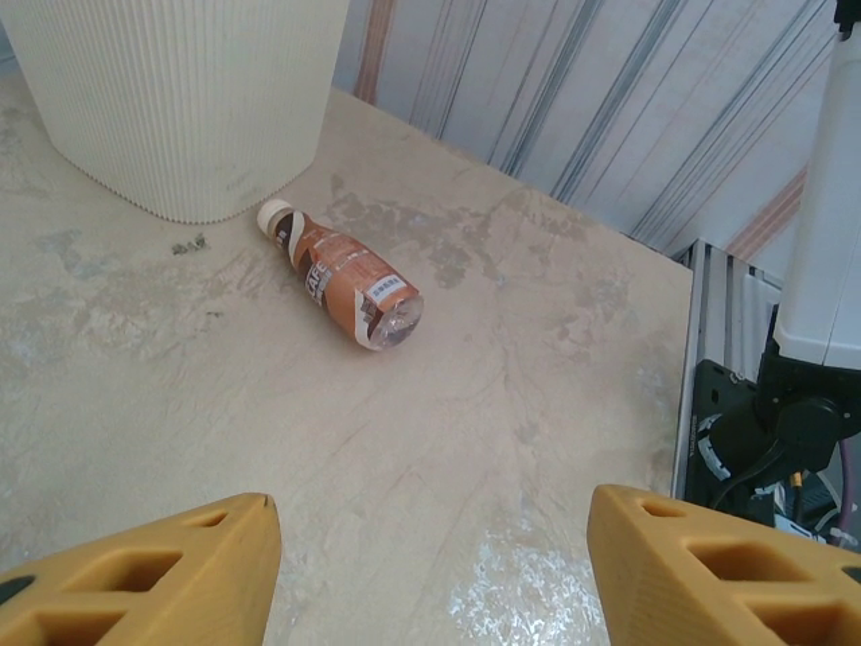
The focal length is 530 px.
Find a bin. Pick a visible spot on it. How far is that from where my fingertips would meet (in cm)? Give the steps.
Where the fingertips would meet: at (429, 511), depth ≈ 9.4 cm
Bin: at (189, 94), depth ≈ 33.4 cm
Forward = object depth - fingertip depth = 33.4 - 9.4 = 24.0 cm
Right of the fingertips ≈ -15.2 cm
Down from the fingertips ≈ -17.8 cm
Distance = √(forward² + right² + down²) = √(24.0² + (-15.2)² + (-17.8)²) = 33.5 cm
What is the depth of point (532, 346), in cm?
46.4
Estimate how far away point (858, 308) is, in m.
0.305
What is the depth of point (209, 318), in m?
0.392
